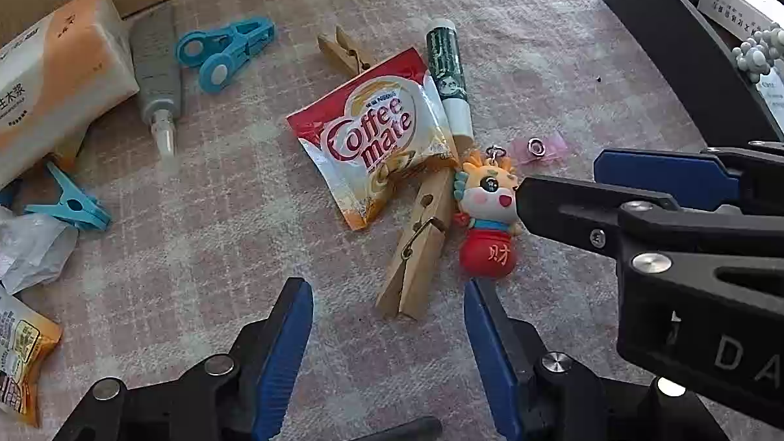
How much jaw opening does the wooden clothespin at 409,273 require? Roughly is fine.
Answer: 15 millimeters
Looking at this photo, what's the depth of the wooden clothespin at 409,273? Roughly is fine.
Answer: 133 millimeters
